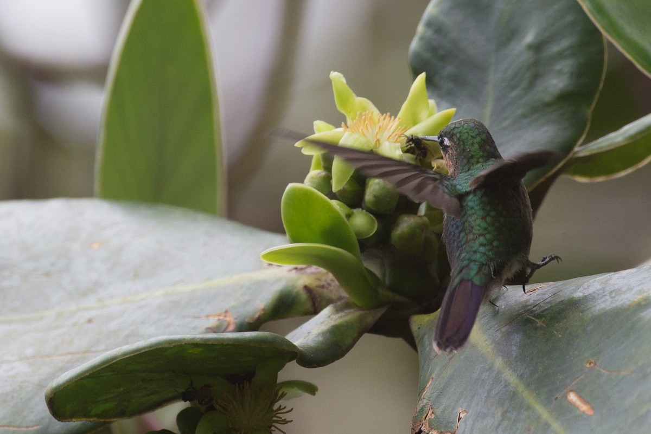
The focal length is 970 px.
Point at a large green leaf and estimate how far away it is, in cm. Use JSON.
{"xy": [163, 372], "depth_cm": 29.4}
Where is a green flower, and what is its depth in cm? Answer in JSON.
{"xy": [375, 126], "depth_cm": 35.0}
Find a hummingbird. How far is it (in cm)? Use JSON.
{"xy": [468, 216], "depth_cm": 31.9}
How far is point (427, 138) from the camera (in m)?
0.345
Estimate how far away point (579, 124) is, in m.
0.363
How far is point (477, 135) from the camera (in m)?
0.330
